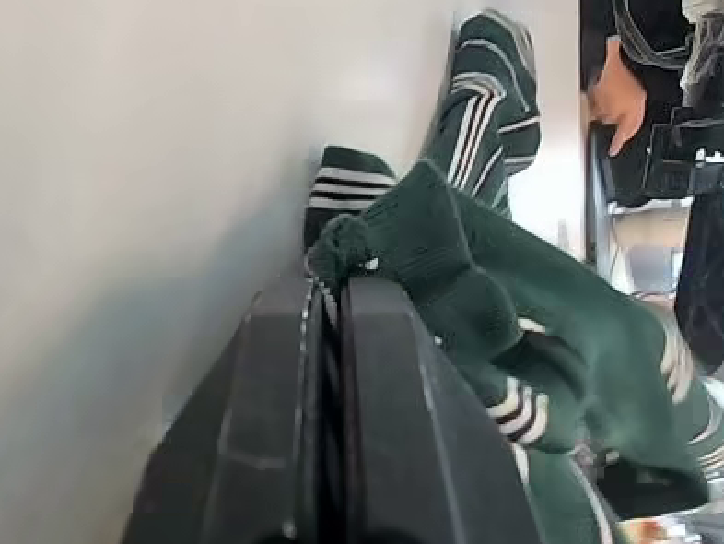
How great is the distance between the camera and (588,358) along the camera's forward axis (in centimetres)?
15.1

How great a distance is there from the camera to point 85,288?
7.7cm

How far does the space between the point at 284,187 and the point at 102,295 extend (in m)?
0.052

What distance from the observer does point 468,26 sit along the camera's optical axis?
0.226 metres

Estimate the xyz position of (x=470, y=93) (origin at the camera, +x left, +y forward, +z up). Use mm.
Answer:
(-39, 205, 64)

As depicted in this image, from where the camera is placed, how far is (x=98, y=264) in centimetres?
7.9

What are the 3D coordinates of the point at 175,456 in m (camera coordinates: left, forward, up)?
(0.021, 0.062, -0.021)

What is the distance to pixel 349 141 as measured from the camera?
14.7cm

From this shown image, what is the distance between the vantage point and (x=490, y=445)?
2.51 inches

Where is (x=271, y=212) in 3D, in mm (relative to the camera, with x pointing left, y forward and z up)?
(19, 118, 13)

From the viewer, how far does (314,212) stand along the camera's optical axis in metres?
0.126

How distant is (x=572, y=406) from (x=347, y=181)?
7.5cm

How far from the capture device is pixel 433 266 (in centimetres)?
10.6

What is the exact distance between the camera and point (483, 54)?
0.213 metres

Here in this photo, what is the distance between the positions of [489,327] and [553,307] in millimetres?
42
